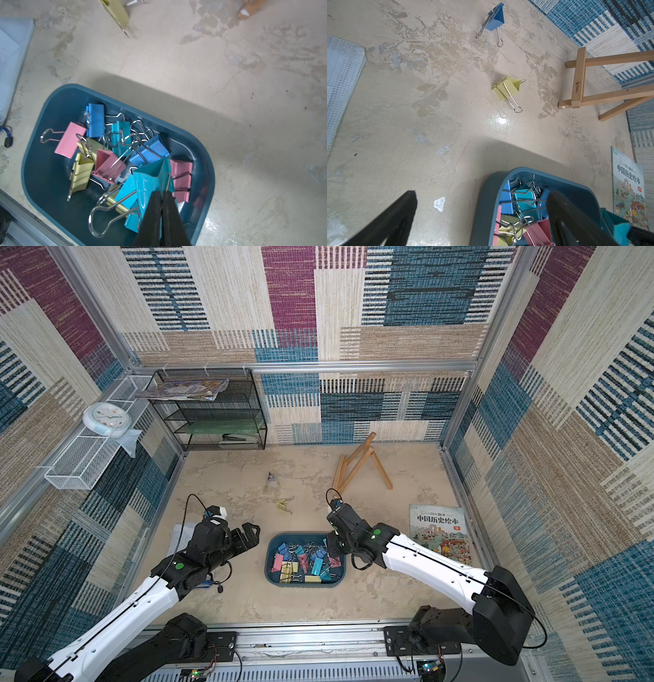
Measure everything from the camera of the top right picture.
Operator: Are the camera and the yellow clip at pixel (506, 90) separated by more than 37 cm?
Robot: no
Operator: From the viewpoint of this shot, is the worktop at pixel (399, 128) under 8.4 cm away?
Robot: no
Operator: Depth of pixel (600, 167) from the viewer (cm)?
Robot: about 43.4 cm
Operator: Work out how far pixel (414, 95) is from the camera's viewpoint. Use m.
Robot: about 0.197 m
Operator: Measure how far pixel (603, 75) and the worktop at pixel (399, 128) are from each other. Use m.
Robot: about 0.767 m
